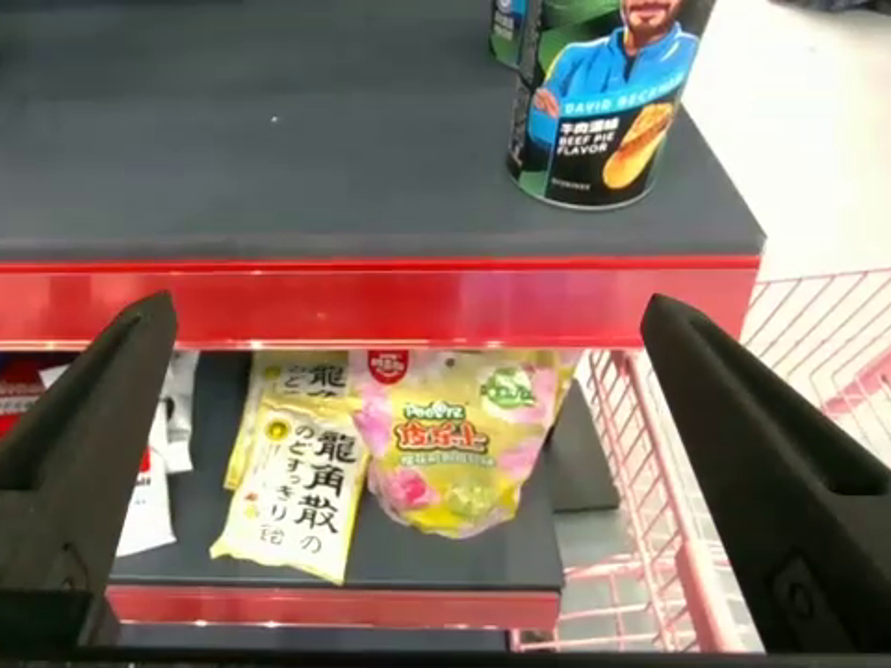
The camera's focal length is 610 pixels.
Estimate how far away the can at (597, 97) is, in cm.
23.0
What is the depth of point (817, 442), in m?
0.084
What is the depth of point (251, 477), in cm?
61.5
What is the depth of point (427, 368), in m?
0.505
